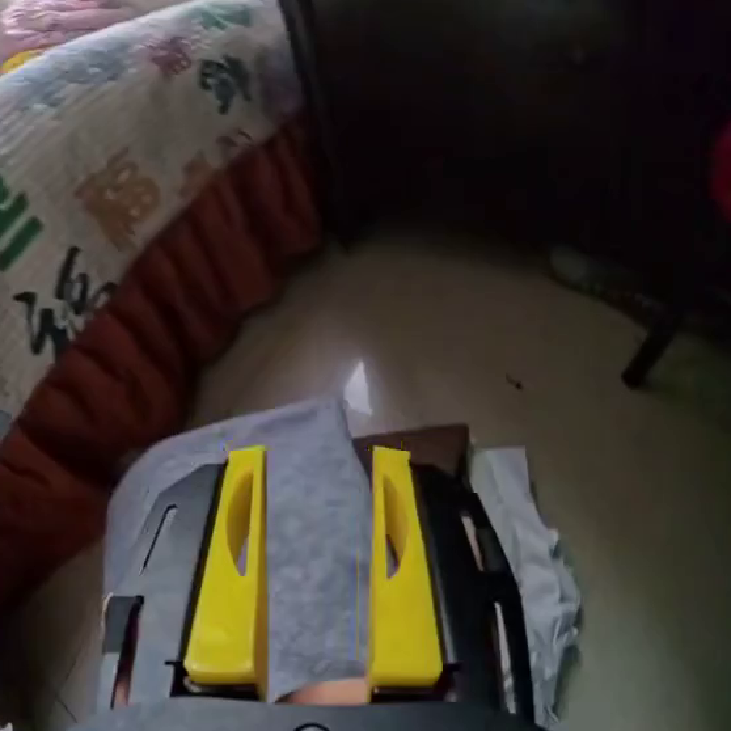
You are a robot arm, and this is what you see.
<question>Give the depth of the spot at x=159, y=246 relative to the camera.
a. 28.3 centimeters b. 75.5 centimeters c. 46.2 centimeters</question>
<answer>c. 46.2 centimeters</answer>
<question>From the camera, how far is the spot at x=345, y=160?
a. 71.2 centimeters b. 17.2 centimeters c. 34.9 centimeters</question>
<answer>a. 71.2 centimeters</answer>
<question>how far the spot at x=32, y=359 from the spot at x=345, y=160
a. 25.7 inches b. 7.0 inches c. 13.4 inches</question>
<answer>a. 25.7 inches</answer>
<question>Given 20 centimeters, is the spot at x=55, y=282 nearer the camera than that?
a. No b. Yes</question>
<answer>a. No</answer>
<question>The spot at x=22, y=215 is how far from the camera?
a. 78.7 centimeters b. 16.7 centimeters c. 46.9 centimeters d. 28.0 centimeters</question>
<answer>d. 28.0 centimeters</answer>
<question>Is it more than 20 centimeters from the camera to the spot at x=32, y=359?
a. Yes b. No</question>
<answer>a. Yes</answer>
